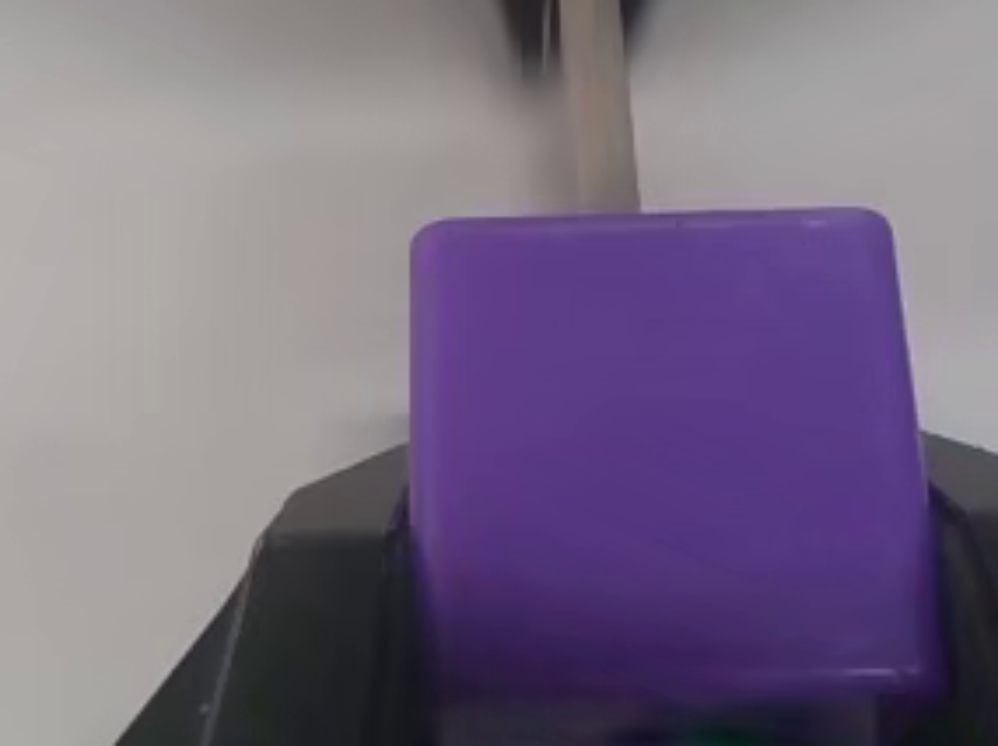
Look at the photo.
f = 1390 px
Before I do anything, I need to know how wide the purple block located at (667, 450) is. ~3 centimetres
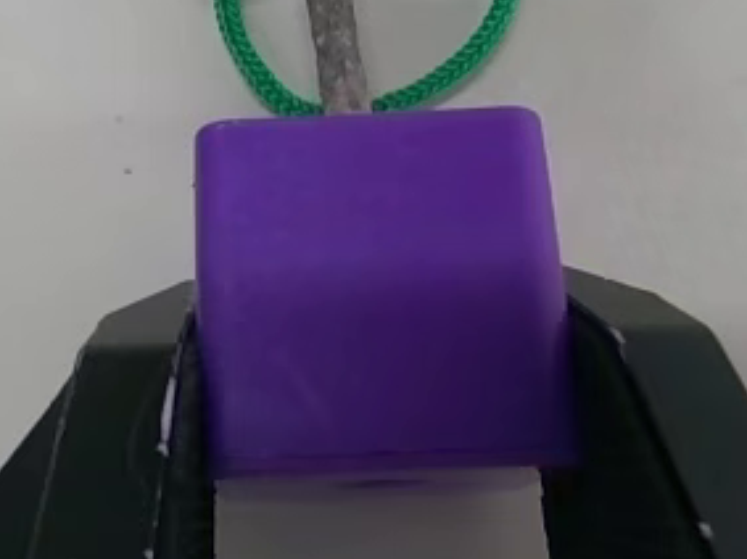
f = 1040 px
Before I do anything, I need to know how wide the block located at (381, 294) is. ~3 centimetres
